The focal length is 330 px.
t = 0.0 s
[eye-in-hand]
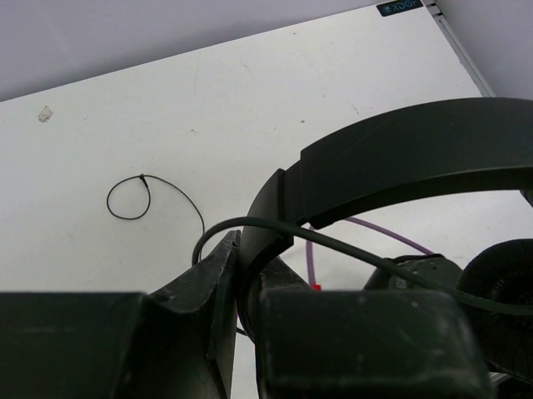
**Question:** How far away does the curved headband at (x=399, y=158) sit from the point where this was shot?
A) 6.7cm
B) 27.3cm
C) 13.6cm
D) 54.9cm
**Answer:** A

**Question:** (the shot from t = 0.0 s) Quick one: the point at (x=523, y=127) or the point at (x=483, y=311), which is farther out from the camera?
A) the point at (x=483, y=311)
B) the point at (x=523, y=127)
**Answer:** A

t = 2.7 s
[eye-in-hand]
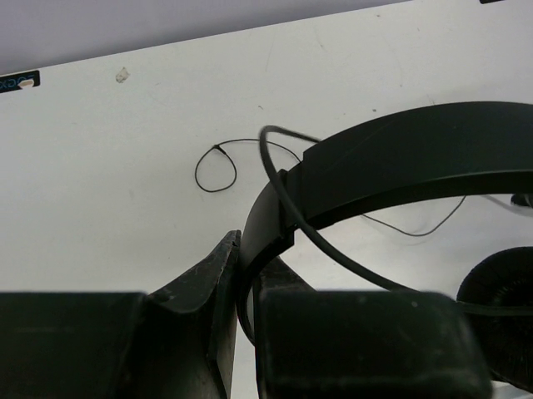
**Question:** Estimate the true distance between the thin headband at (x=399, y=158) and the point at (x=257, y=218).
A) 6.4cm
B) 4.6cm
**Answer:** B

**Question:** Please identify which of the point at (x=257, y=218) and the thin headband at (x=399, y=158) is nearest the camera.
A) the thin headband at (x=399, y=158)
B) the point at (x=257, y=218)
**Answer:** A

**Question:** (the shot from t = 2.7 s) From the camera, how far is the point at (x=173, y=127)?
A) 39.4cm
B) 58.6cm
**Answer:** B

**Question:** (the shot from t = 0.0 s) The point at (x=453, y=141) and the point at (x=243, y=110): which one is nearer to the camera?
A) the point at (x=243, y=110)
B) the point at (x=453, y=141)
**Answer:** B

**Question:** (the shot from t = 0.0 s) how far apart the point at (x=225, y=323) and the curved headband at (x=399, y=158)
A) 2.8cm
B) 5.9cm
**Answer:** B

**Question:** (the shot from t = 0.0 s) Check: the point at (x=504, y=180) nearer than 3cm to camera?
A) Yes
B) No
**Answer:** B

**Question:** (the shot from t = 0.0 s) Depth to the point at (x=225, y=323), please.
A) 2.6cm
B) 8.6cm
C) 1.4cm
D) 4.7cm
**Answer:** B

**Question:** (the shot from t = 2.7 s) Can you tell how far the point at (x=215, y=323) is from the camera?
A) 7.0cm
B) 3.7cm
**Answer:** A

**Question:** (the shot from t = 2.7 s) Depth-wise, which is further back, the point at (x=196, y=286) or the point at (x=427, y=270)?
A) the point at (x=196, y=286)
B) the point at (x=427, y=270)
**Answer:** B

